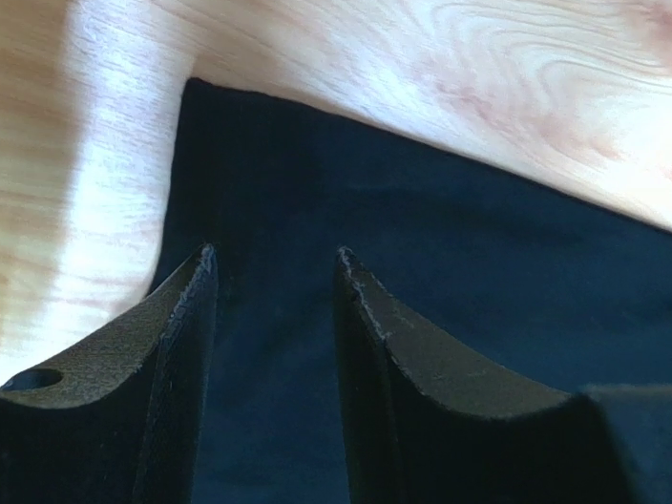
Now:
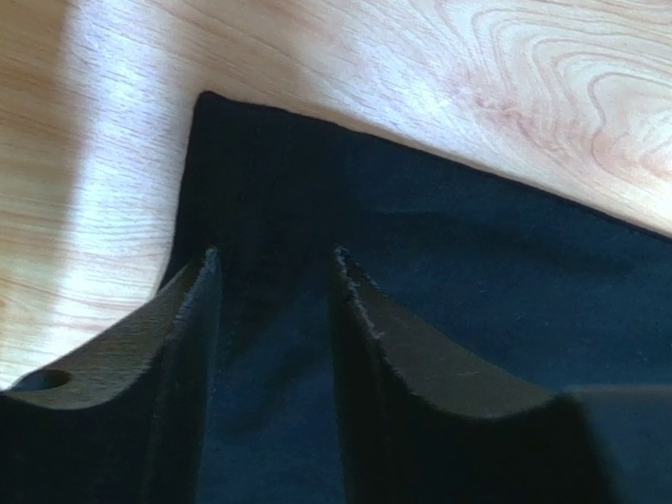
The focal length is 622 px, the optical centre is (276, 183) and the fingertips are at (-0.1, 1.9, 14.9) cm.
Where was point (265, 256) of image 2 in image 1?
[248, 231]
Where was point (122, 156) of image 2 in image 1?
[118, 139]
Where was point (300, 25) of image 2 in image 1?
[278, 18]
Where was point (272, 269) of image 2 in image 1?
[256, 246]
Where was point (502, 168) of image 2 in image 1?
[463, 148]
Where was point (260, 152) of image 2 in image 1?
[243, 134]
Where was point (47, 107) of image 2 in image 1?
[49, 94]
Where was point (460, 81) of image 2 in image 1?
[423, 69]
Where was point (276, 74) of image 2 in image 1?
[257, 63]
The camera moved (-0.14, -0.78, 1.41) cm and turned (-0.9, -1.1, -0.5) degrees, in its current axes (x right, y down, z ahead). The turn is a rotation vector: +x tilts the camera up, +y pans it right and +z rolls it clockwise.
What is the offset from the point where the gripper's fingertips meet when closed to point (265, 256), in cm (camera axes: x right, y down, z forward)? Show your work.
Same point in image 1: (248, 231)
Lens distortion: small
Corrected for the turn = (248, 231) rotated by (0.9, 1.1, 0.5) degrees = (260, 221)
Shift in y = 221 − 256 = -35 px
Pixels from centre = 221 − 183 = 38 px
Depth = (focal length × move down − pixels from centre × move ahead) ÷ shift = (622 × (-0.78) − 38 × 1.41) ÷ (-35) = (-485.16 − 53.58) ÷ (-35) = -538.74 ÷ (-35) = 15.4 cm
Right of the camera = (x − centre x) × depth ÷ focal length = (265 − 276) × 15.4 ÷ 622 = -0.3 cm
Down from the camera = (y − centre y) × depth ÷ focal length = (256 − 183) × 15.4 ÷ 622 = 1.8 cm
Offset = (right, down, depth) − fingertips = (-0.3, 1.8, 15.4) − (-0.1, 1.9, 14.9) = (-0.2, -0.1, 0.5) cm
Is that point where the fingertips would close? yes
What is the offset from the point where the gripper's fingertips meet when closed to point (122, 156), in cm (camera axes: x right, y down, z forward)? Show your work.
Same point in image 1: (118, 139)
Lens distortion: small
Corrected for the turn = (118, 139) rotated by (0.9, 1.1, 0.5) degrees = (131, 128)
Shift in y = 128 − 156 = -28 px
Pixels from centre = 128 − 183 = -55 px
Depth = (focal length × move down − pixels from centre × move ahead) ÷ shift = (622 × (-0.78) − (-55) × 1.41) ÷ (-28) = (-485.16 − (-77.55)) ÷ (-28) = -407.61 ÷ (-28) = 14.6 cm
Right of the camera = (x − centre x) × depth ÷ focal length = (122 − 276) × 14.6 ÷ 622 = -3.6 cm
Down from the camera = (y − centre y) × depth ÷ focal length = (156 − 183) × 14.6 ÷ 622 = -0.6 cm
Offset = (right, down, depth) − fingertips = (-3.6, -0.6, 14.6) − (-0.1, 1.9, 14.9) = (-3.5, -2.5, -0.3) cm
Is that point where the fingertips would close? no
